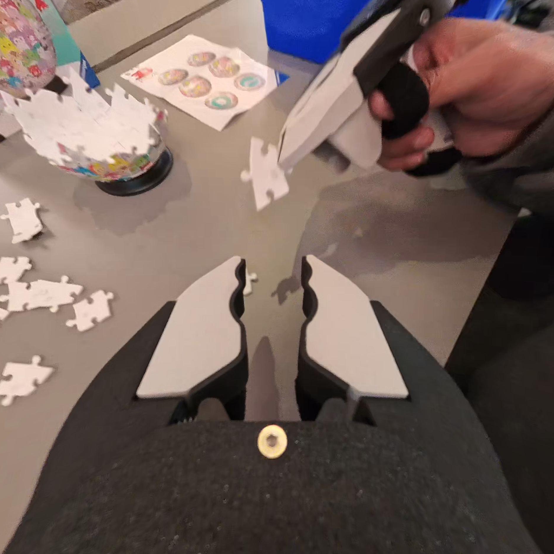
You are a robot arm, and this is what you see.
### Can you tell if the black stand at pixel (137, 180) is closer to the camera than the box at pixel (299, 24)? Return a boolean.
true

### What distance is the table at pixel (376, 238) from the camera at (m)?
0.234 m

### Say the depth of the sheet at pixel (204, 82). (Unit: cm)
34.1 cm

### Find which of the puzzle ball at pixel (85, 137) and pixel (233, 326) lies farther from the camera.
the puzzle ball at pixel (85, 137)

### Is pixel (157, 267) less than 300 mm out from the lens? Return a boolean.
true

